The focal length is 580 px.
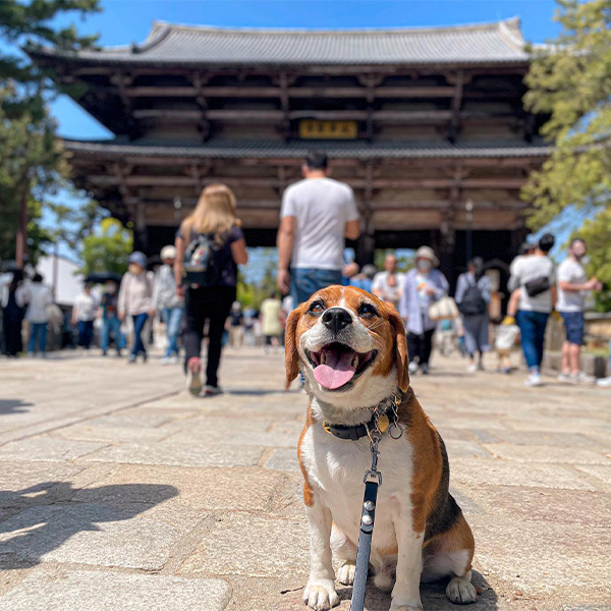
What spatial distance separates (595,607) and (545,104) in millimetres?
13385

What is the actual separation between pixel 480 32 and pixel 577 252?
54.2 ft

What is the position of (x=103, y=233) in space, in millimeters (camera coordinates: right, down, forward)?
(-12603, -4476, 36344)

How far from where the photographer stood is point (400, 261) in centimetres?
3944

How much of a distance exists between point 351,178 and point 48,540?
49.2ft

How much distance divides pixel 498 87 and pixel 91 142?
11.2 metres

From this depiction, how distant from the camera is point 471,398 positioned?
5.60 m

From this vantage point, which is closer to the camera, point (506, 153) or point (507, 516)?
point (507, 516)

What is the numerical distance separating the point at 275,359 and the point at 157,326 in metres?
7.54

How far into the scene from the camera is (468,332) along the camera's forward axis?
9.12m

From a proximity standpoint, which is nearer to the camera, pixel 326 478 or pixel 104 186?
pixel 326 478

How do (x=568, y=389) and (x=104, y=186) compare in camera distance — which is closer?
(x=568, y=389)

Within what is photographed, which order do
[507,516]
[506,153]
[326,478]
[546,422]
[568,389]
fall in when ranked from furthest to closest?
[506,153], [568,389], [546,422], [507,516], [326,478]

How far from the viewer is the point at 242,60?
1556 cm

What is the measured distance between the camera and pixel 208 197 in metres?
5.13

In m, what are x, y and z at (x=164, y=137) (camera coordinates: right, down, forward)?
(-4.11, -4.89, 17.00)

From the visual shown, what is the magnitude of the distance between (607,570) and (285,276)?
140 inches

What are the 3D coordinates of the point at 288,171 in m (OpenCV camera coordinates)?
(-0.46, -3.66, 15.93)

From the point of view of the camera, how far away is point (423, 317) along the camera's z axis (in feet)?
24.6

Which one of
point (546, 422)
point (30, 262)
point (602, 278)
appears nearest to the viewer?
point (546, 422)

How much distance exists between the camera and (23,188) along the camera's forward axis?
1453 cm

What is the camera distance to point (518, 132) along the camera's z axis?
1655 centimetres

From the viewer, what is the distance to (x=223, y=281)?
5.02m
